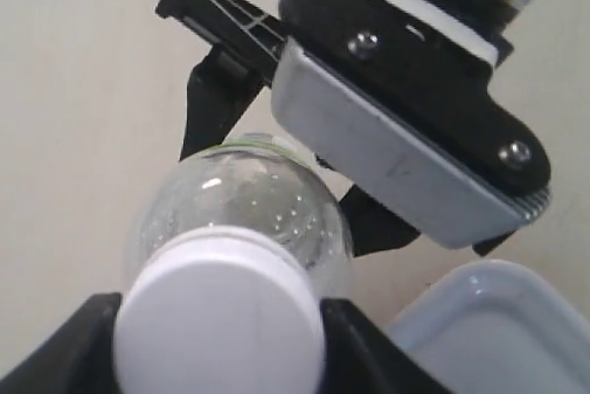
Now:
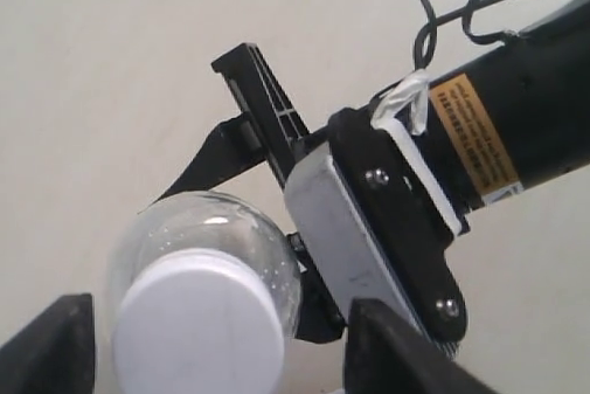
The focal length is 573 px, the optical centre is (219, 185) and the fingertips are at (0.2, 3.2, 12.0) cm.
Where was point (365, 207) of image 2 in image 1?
[365, 85]
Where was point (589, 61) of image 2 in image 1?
out of view
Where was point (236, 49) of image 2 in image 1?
out of view
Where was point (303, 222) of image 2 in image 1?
[305, 136]
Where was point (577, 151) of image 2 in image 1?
out of view
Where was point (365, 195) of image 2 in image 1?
[358, 71]
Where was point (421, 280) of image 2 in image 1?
[468, 136]
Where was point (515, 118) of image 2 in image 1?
out of view
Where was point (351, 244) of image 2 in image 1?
[369, 134]
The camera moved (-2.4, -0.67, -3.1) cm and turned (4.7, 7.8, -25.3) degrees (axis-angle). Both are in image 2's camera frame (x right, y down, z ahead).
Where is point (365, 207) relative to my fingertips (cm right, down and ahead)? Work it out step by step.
In image 1: (365, 85)
Lens distortion: small
Corrected for the turn = (365, 85) rotated by (-4.7, -7.8, 25.3) degrees = (303, 186)
Disparity in x = 303 - 365 = -62 px
Pixels from centre = 303 - 219 = 84 px
Depth = (focal length * move right - pixels from centre * move ahead) / disparity = (573 * (-2.4) - 84 * (-3.1)) / (-62) = (-1375.2 - (-260.4)) / (-62) = -1114.8 / (-62) = 18.0 cm
Right of the camera = (x - centre x) * depth / focal length = (365 - 219) * 18.0 / 573 = 4.6 cm
Down from the camera = (y - centre y) * depth / focal length = (207 - 185) * 18.0 / 573 = 0.7 cm
From the fingertips = (right, down, depth) - fingertips = (4.6, 0.7, 18.0) - (0.2, 3.2, 12.0) = (4.4, -2.5, 6.0) cm
Between the fingers? no
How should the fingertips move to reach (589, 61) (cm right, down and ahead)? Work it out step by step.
In image 1: out of view, so can't triangulate
Depth by eye ~ 20.4 cm
Right of the camera ~ 13.0 cm
Down from the camera ~ -4.4 cm
From the fingertips = (right, down, depth) - fingertips = (13.0, -4.4, 20.4) - (0.2, 3.2, 12.0) = (12.8, -7.6, 8.4) cm
Between the fingers? no
